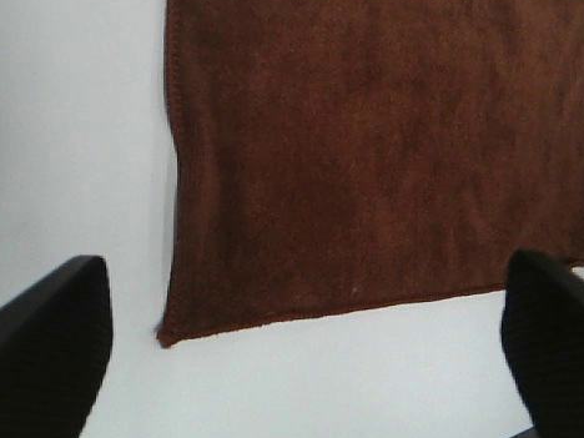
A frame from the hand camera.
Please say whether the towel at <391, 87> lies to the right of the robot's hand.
Yes.

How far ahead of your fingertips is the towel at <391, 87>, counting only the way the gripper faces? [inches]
7.1 inches more.

